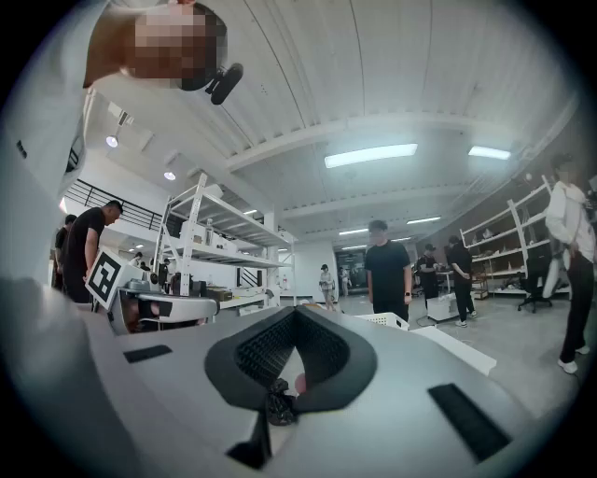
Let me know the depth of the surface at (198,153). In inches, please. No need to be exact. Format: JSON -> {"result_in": 57}
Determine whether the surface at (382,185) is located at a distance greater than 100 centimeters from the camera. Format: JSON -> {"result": true}
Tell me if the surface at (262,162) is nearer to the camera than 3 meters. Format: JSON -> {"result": true}
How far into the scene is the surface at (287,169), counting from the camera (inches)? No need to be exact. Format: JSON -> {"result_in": 90}
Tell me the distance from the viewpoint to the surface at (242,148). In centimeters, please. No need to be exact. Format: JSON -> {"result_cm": 179}
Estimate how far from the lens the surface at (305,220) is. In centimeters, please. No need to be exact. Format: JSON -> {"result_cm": 446}
